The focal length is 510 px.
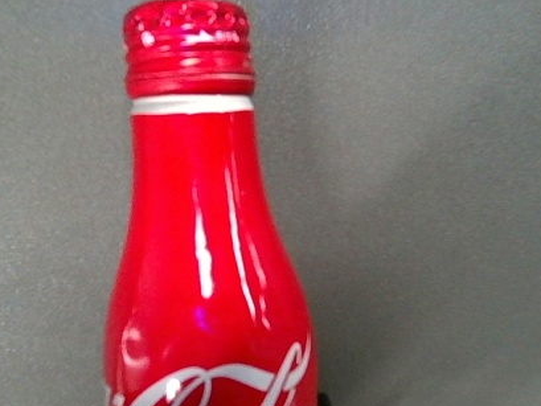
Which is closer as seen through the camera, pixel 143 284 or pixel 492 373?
pixel 143 284

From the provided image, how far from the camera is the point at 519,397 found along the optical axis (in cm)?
15.4

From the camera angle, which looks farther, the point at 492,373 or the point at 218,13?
the point at 492,373

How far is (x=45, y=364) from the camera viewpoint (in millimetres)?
143

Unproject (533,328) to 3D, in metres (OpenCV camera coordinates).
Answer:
(0.078, 0.037, 0.151)

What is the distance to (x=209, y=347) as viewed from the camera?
0.09 m

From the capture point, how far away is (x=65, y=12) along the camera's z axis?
0.13 m

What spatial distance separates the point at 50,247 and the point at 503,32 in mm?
135

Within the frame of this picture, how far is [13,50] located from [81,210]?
0.04 metres

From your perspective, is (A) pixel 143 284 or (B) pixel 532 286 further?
(B) pixel 532 286

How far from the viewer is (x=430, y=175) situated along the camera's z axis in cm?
14.3

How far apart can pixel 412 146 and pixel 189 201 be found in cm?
7.2

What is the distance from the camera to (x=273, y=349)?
97 millimetres

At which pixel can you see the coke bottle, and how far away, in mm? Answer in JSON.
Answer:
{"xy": [210, 360], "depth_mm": 93}

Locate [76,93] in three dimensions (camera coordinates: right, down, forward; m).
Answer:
(-0.051, -0.029, 0.134)

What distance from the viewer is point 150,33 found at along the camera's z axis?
0.321 feet

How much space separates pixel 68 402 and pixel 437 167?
126 mm

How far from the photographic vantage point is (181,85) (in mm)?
97
